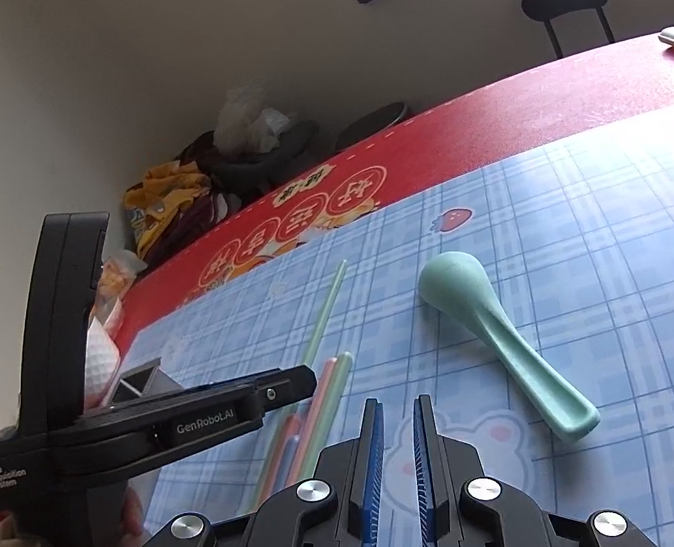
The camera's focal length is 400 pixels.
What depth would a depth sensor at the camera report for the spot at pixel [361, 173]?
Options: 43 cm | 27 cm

43 cm

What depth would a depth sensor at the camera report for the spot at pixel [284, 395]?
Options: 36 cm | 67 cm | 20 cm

20 cm

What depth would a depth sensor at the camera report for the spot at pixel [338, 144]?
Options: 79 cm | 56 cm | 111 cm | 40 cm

111 cm

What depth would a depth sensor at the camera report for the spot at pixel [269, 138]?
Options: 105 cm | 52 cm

105 cm

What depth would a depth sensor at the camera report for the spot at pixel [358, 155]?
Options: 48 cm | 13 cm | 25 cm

48 cm

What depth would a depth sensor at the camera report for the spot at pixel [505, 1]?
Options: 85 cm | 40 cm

85 cm

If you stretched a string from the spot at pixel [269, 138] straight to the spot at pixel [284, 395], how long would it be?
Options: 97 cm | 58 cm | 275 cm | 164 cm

97 cm

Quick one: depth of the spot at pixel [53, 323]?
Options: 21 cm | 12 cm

12 cm

